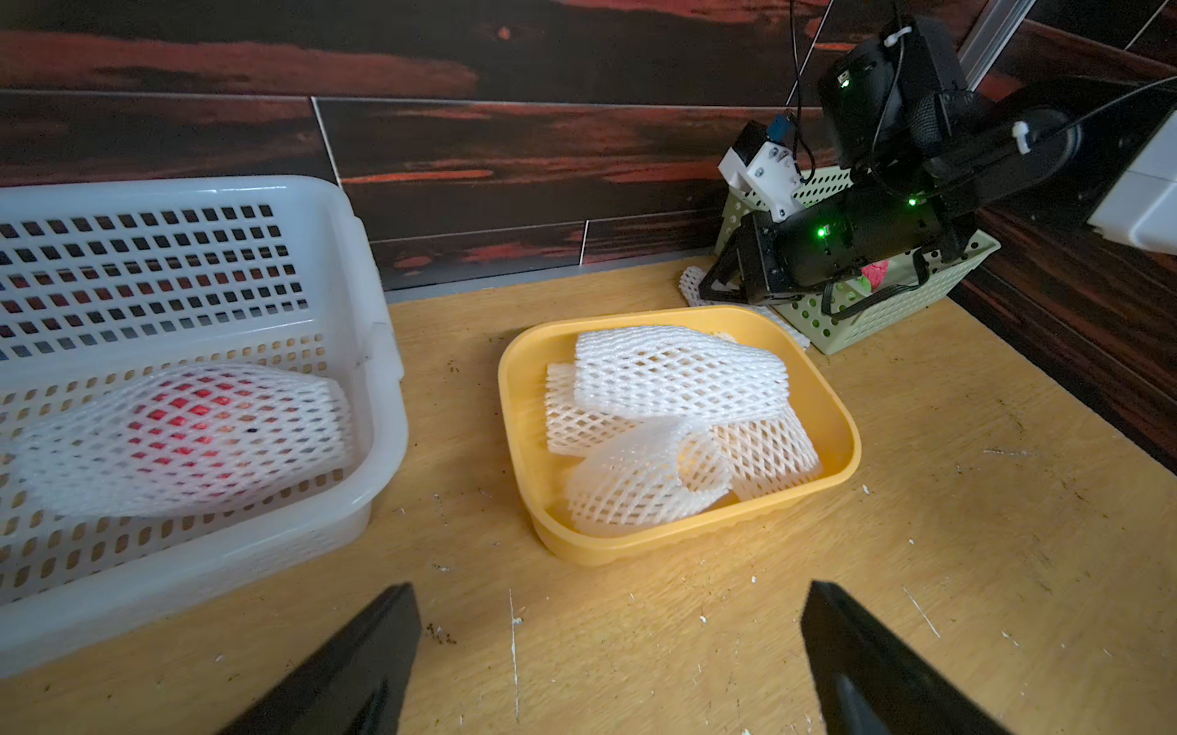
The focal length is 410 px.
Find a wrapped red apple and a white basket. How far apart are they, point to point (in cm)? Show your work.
Wrapped red apple: at (184, 433), depth ≈ 20.4 cm
White basket: at (381, 383), depth ≈ 20.5 cm
Offset across the image ≈ 10.0 cm
Depth offset = 20.5 - 20.4 = 0.1 cm
Straight-line distance = √(offset across the image² + depth offset²) = √(10.0² + 0.1²) = 10.0 cm
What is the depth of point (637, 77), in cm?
35.5
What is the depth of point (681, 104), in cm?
39.3
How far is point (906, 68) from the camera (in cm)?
24.0
